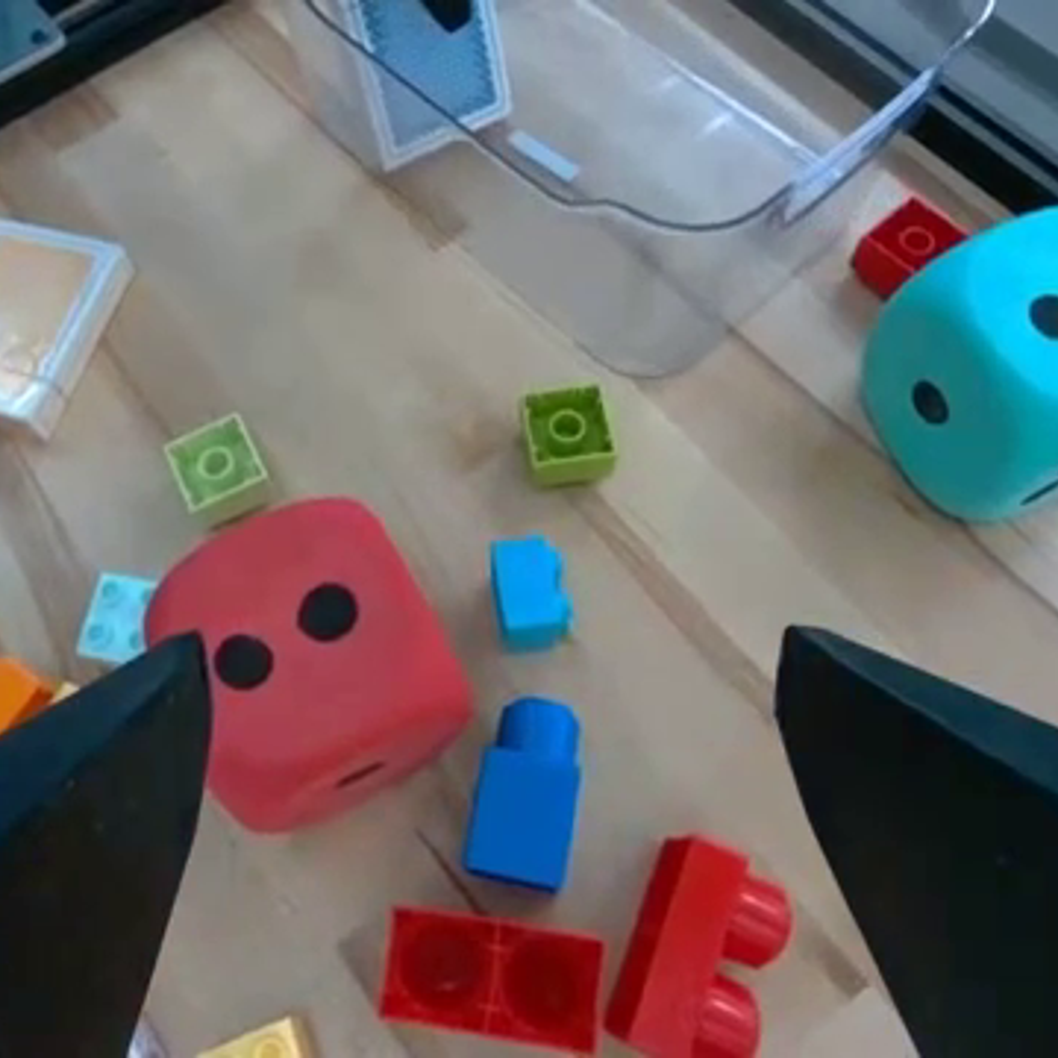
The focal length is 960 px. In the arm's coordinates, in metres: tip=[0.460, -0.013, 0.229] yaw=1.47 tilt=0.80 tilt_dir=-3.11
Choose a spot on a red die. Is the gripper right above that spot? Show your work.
Red die: at (310, 662)
Where the gripper would land: (552, 863)
Error right in the picture ≈ -0.064 m
Error up in the picture ≈ 0.050 m
Picture right, in the arm's axes = (cos(yaw), sin(yaw)) = (cos(1.47), sin(1.47)) = (0.101, 0.995)
Picture up, in the arm's axes = (-sin(yaw), cos(yaw)) = (-0.995, 0.101)
Move = error right × picture right + error up × picture up = -0.064 × (0.101, 0.995) + 0.050 × (-0.995, 0.101) = (-0.056, -0.059) m
Goal = tip + move = (0.460, -0.013) + (-0.056, -0.059) = (0.404, -0.072) m
Distance to move = √((-0.056)² + (-0.059)²) = 0.081 m
Lined up (within 0.02 m)? 0.081 ≥ 0.02, so no
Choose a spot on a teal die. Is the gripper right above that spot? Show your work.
Teal die: at (1044, 348)
Where the gripper would land: (552, 863)
Error right in the picture ≈ 0.162 m
Error up in the picture ≈ 0.146 m
Picture right, in the arm's axes = (cos(yaw), sin(yaw)) = (cos(1.47), sin(1.47)) = (0.101, 0.995)
Picture up, in the arm's axes = (-sin(yaw), cos(yaw)) = (-0.995, 0.101)
Move = error right × picture right + error up × picture up = 0.162 × (0.101, 0.995) + 0.146 × (-0.995, 0.101) = (-0.129, 0.176) m
Goal = tip + move = (0.460, -0.013) + (-0.129, 0.176) = (0.331, 0.163) m
Distance to move = √((-0.129)² + 0.176²) = 0.218 m
Lined up (within 0.02 m)? 0.218 ≥ 0.02, so no
